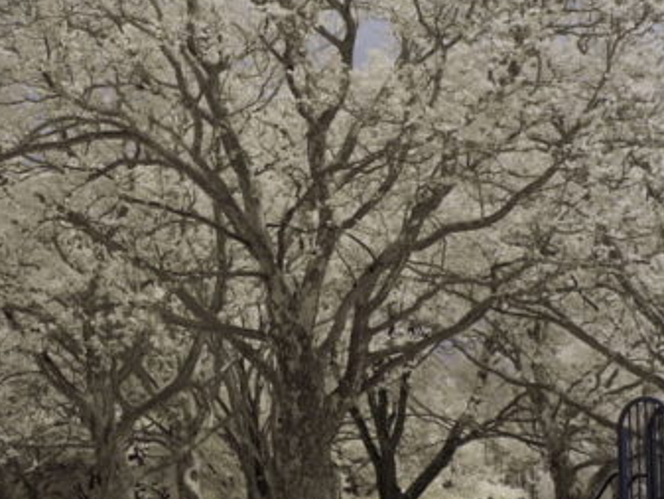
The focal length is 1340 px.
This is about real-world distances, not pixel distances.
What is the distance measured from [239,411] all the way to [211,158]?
531 inches

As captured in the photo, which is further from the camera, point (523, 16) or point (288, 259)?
point (288, 259)

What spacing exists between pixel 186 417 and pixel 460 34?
20392mm

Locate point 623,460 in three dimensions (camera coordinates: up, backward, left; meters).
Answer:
(-3.08, -20.16, -4.21)

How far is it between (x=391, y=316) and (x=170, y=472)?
81.4 feet

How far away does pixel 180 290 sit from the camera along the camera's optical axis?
2555 centimetres

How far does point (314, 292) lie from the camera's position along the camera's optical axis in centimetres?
2572

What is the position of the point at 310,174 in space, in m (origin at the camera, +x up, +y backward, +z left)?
(1.42, -25.51, 0.43)

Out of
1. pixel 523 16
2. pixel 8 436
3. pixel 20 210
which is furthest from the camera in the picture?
pixel 8 436

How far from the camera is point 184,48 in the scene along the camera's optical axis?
943 inches

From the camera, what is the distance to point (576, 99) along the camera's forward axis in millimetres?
25328

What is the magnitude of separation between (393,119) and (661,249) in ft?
24.1

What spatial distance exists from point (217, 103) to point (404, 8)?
3817 mm

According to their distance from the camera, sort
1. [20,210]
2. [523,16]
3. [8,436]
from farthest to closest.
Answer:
[8,436] → [20,210] → [523,16]

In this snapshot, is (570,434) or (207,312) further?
(570,434)

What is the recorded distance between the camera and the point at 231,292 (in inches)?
1276

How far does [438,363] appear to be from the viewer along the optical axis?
51.4m

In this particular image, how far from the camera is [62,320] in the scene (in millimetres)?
32256

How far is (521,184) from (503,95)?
6.38 meters

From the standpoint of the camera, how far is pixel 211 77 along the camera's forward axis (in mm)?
24613

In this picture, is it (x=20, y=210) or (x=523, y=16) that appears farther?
(x=20, y=210)

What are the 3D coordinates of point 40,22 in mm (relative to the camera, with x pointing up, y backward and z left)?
(4006, -23235, 5131)

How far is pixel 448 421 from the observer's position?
48148 mm
